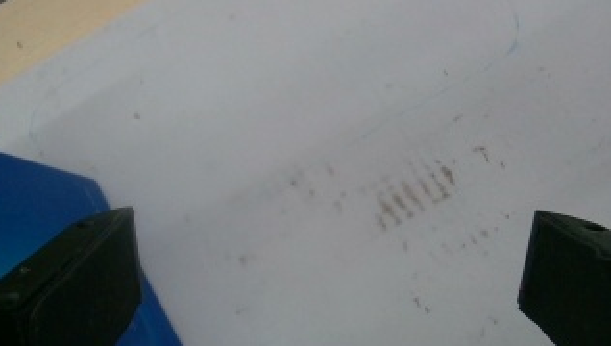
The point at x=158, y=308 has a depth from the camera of 0.331 m.
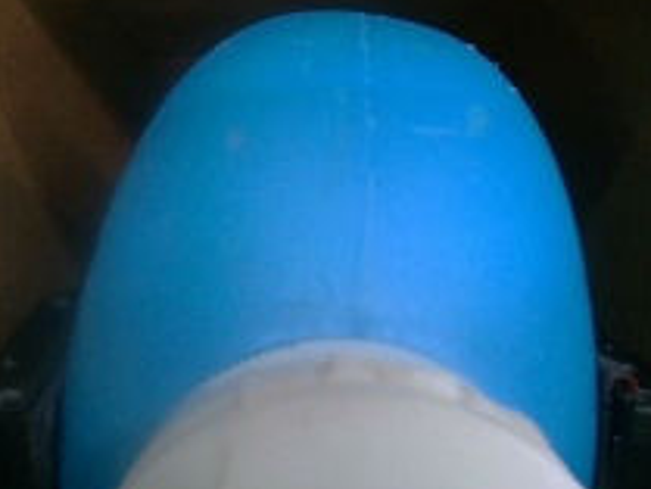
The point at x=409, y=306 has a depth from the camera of 0.064 m.
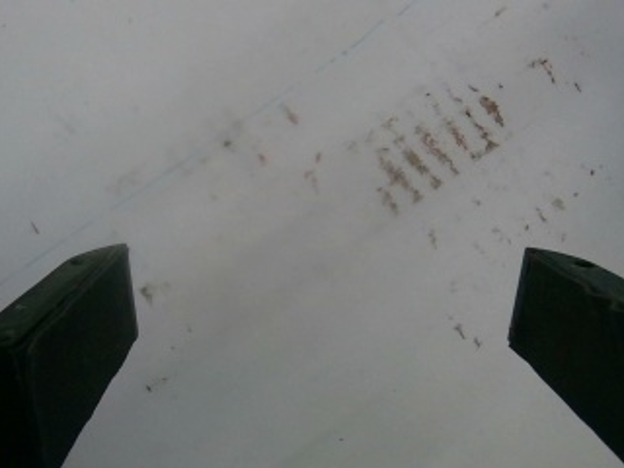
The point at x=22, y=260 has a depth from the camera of 0.179 m.
